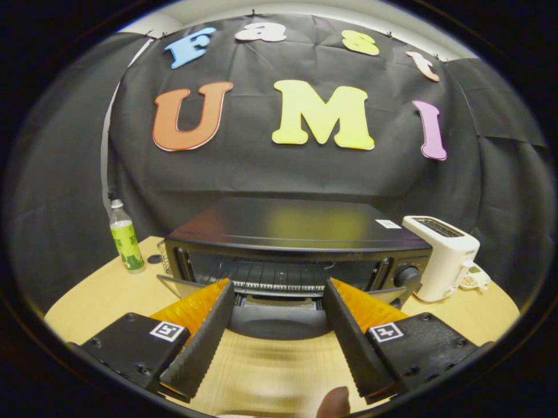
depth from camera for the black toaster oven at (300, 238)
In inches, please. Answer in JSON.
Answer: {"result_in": 8.0}
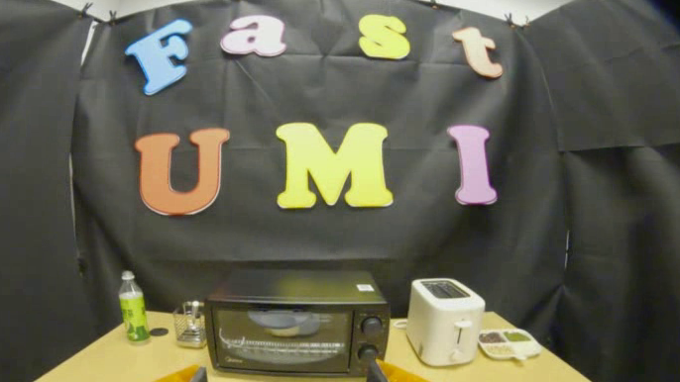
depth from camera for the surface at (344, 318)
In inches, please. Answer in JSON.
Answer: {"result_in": 20.2}
